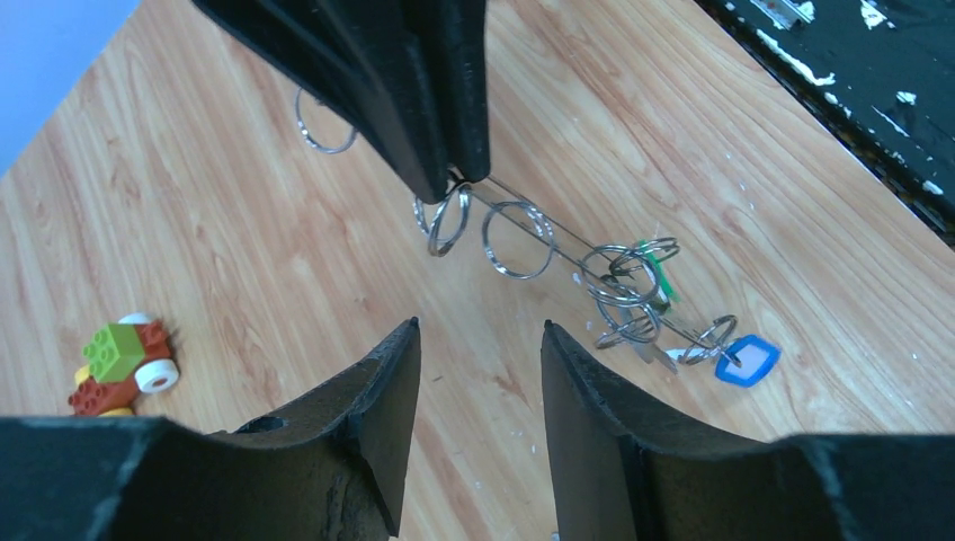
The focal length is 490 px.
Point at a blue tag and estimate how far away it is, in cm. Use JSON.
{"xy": [750, 349], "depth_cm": 22.6}
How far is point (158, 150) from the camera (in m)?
0.433
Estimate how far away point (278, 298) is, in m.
0.355
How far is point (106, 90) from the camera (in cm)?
47.9
